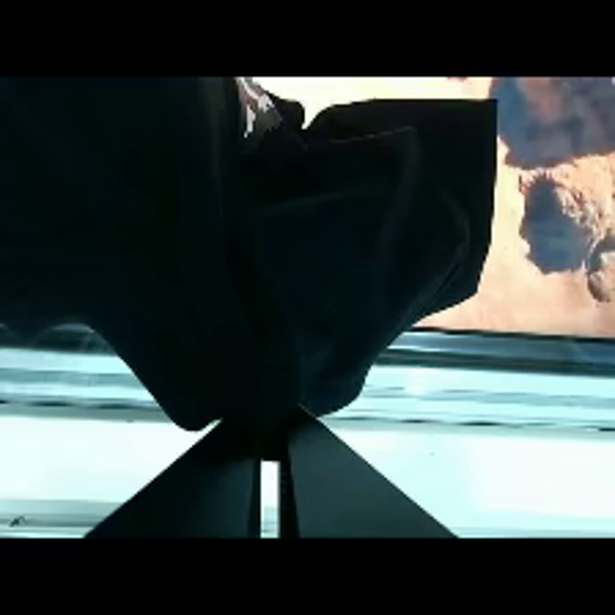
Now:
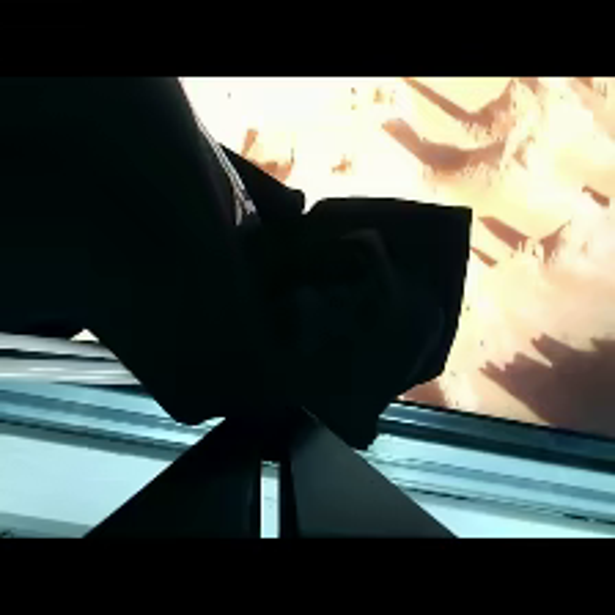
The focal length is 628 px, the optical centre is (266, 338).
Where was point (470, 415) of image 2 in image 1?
[488, 334]
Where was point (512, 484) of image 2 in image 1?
[536, 403]
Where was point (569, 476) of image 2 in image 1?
[598, 387]
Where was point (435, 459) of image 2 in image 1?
[452, 386]
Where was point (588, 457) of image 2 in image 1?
out of view
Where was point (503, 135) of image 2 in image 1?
out of view
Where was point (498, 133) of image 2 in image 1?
out of view
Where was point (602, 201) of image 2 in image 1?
out of view
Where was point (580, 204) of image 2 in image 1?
out of view
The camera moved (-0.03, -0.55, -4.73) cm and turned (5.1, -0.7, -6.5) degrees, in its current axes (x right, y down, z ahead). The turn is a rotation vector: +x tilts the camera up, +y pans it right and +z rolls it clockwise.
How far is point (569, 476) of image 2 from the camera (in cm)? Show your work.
In image 1: (598, 387)
Lens distortion: small
Without the rotation = (598, 387) rotated by (-5.1, 0.7, 6.5) degrees = (601, 483)
Shift in x = 601 - 569 = 32 px
Pixels from centre = 601 - 266 = 335 px
Depth = (focal length * move right - pixels from centre * move ahead) / shift = (628 * (-0.03) - 335 * (-4.73)) / 32 = (-18.84 - (-1584.55)) / 32 = 1565.71 / 32 = 48.9 cm
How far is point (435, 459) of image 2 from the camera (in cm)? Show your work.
In image 1: (452, 386)
Lens distortion: small
Without the rotation = (452, 386) rotated by (-5.1, 0.7, 6.5) degrees = (453, 465)
Shift in x = 453 - 435 = 18 px
Pixels from centre = 453 - 266 = 187 px
Depth = (focal length * move right - pixels from centre * move ahead) / shift = (628 * (-0.03) - 187 * (-4.73)) / 18 = (-18.84 - (-884.51)) / 18 = 865.67 / 18 = 48.1 cm
